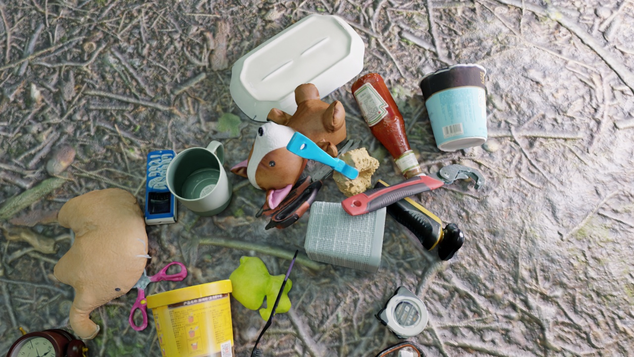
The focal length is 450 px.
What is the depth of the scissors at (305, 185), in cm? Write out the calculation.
Opposite edges: (265, 228), (359, 139)
True size parallel to the image plane ~ 21.2 cm
Apparent size = sqrt((359 - 265)**2 + (228 - 139)**2) = 129 px
Distance = focal length * true size / apparent size = 450 * 21.2 / 129 = 74.0 cm
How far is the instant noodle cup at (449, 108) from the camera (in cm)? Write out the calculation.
Opposite edges: (454, 64), (454, 151)
True size parallel to the image plane ~ 14.4 cm
Apparent size = 151 - 64 = 87 px
Distance = focal length * true size / apparent size = 450 * 14.4 / 87 = 74.5 cm
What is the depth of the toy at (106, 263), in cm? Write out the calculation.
Opposite edges: (102, 189), (92, 338)
True size parallel to the image plane ~ 22.8 cm
Apparent size = sqrt((102 - 92)**2 + (338 - 189)**2) = 149 px
Distance = focal length * true size / apparent size = 450 * 22.8 / 149 = 68.9 cm
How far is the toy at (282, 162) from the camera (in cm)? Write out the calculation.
Opposite edges: (248, 180), (340, 102)
True size parallel to the image plane ~ 19.3 cm
Apparent size = sqrt((340 - 248)**2 + (180 - 102)**2) = 121 px
Distance = focal length * true size / apparent size = 450 * 19.3 / 121 = 71.8 cm
